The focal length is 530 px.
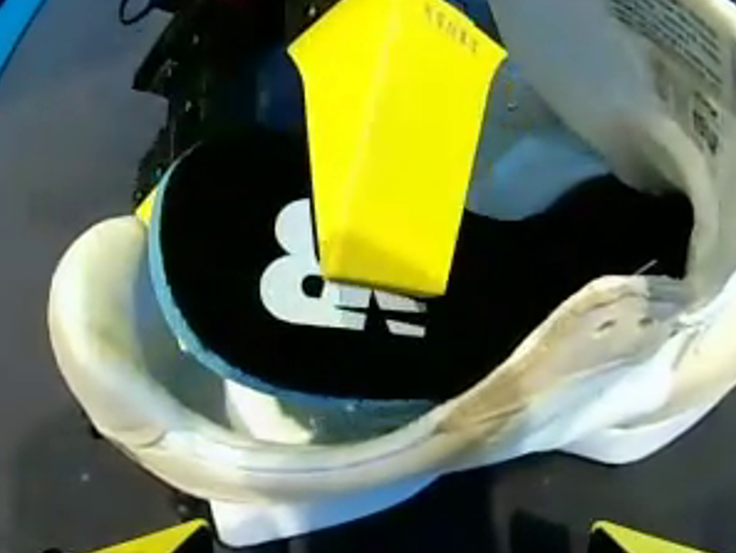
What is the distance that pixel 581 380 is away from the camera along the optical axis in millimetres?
107

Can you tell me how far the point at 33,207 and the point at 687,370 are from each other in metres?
0.331

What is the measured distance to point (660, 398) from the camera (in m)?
0.147

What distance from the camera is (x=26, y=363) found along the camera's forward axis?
0.215m

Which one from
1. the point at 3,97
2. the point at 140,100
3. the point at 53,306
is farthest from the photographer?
the point at 3,97

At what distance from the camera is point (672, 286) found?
10.1cm

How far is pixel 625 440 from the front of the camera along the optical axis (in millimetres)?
166

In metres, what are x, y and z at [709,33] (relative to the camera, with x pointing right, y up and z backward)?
(0.050, 0.038, -0.060)

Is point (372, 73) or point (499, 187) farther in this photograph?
point (499, 187)

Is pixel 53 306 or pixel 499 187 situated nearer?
pixel 53 306

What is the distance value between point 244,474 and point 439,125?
0.082 m

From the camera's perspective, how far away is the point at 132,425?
99 millimetres

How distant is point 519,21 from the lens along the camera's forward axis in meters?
0.103

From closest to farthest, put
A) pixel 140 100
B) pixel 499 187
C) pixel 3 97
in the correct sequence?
pixel 499 187 < pixel 140 100 < pixel 3 97

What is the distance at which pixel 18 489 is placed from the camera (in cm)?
18.5

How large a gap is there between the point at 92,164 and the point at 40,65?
6.31 inches

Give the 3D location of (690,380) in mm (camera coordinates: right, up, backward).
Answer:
(106, -32, -148)

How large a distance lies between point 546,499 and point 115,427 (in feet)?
0.504

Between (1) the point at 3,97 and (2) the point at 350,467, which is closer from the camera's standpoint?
(2) the point at 350,467

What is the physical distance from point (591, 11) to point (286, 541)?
0.620 feet

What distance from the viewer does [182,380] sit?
0.116 m

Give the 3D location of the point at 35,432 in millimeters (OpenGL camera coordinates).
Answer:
(-154, -66, -198)

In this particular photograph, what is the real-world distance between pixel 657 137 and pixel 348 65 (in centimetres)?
8.8
